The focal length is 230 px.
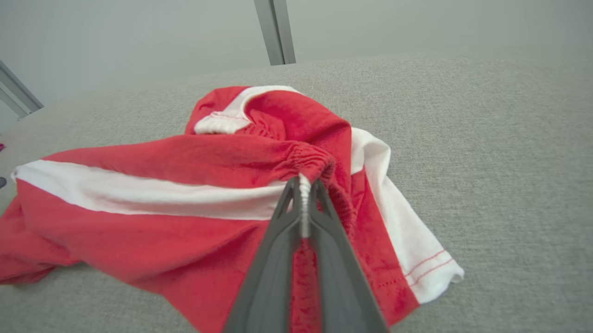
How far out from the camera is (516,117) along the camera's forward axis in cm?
18.1

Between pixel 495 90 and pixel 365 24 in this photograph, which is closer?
pixel 495 90

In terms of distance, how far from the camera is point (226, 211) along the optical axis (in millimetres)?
115

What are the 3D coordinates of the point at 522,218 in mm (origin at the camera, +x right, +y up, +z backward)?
(129, -30, -126)

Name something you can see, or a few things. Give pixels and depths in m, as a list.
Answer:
- elastic waistband (310, 162): 0.098 m

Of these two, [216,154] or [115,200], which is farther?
[115,200]

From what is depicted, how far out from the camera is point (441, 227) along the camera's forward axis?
0.427 feet

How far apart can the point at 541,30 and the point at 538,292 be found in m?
0.716

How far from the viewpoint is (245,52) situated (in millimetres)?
632

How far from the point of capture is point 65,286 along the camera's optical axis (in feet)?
0.473

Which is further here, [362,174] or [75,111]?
[75,111]

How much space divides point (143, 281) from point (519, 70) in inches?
14.76

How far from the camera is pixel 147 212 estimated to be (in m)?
0.130

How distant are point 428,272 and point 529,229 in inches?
2.72

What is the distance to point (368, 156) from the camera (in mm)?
147

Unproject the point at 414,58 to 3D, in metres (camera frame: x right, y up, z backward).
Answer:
(0.152, 0.138, -0.292)

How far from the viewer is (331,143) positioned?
13.1cm

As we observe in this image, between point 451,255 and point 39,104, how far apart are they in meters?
1.310
